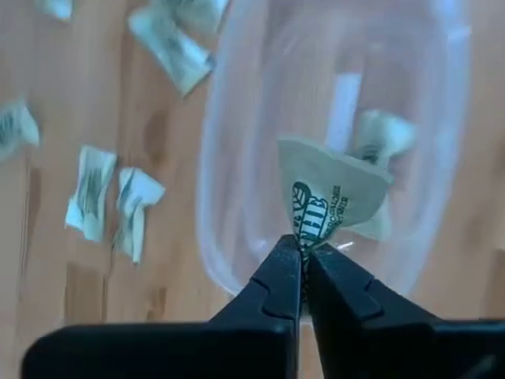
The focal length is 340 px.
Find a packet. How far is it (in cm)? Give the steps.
Location: (84, 217)
Opposite edges: (83, 232), (98, 150)
Size in the image = √((98 - 83)² + (232 - 150)²) = 83 px
Actual size ≈ 5.9 cm
Distance = focal length × actual size / size in the image = 340 × 5.9 / 83 = 24.2 cm
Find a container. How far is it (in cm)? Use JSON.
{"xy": [323, 59], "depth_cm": 17.9}
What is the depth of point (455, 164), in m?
0.163
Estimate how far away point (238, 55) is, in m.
0.195
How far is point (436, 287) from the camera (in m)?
0.169
